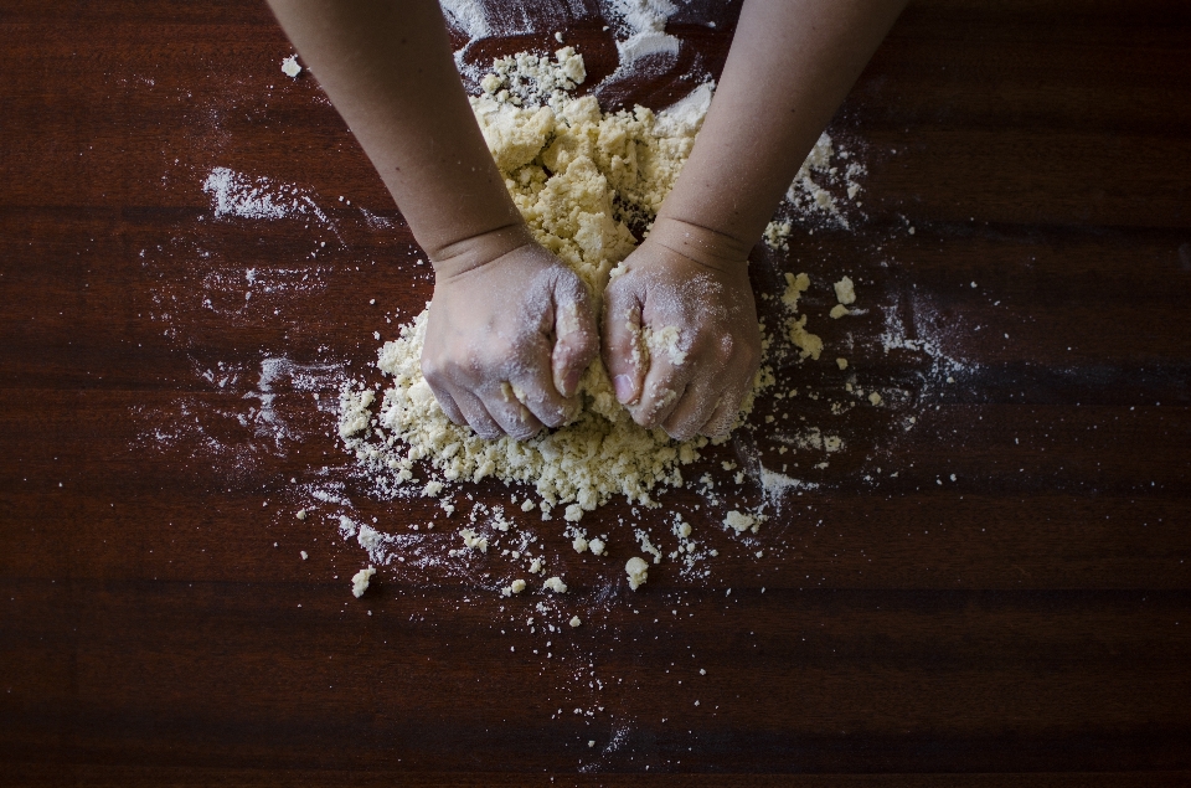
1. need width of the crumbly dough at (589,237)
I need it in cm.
18.0 cm, roughly.
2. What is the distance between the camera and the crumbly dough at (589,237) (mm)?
The camera is 466 mm from the crumbly dough at (589,237).
